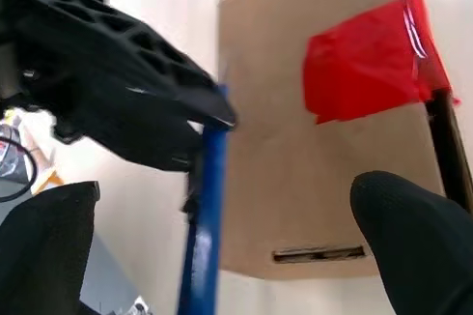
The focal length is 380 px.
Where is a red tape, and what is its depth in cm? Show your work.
Position in the image: (368, 66)
Endpoints: (302, 75), (433, 41)
Size in the image = sqrt((433 - 302)**2 + (75 - 41)**2) = 135 px
Physical size ~ 5.0 cm
Depth = focal length * physical size / size in the image = 380 * 5.0 / 135 = 14.1 cm
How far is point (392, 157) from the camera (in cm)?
13.1
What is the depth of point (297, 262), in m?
0.144
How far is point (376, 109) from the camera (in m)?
0.139
